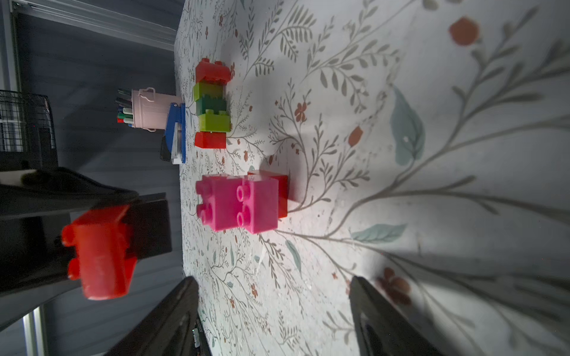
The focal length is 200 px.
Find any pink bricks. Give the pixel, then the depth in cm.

x=237, y=203, 13.4 cm

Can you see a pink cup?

Yes.

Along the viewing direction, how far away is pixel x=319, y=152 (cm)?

~12.6 cm.

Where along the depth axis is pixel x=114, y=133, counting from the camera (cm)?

~60.9 cm.

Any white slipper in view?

No.

